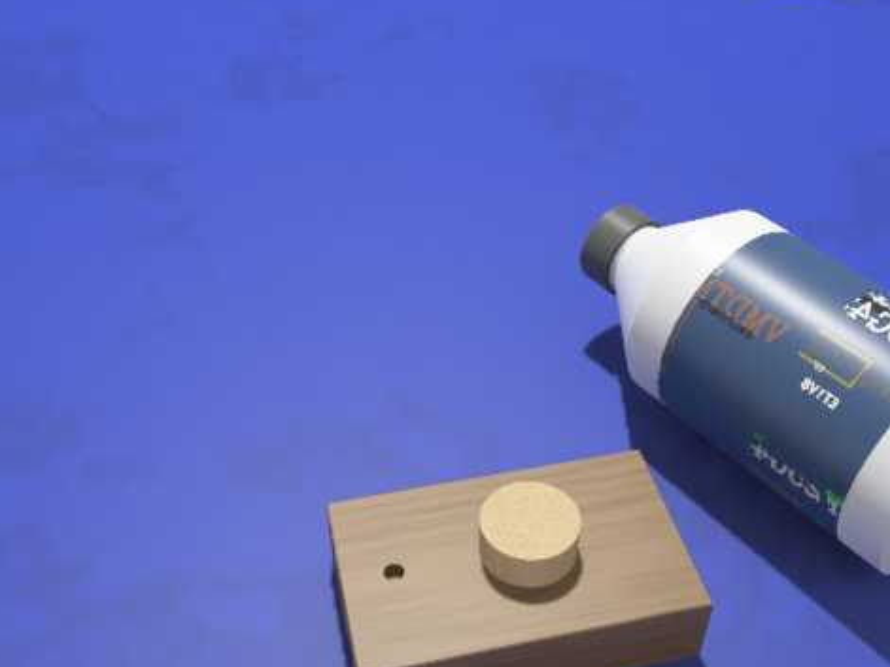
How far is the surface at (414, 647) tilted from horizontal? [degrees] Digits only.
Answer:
0
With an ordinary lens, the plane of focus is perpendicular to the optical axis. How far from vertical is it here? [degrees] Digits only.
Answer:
40
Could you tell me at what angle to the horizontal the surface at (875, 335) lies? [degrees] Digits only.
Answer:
11
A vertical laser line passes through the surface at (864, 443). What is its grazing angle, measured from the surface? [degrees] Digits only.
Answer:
33
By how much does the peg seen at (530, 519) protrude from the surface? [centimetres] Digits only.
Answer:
1.2
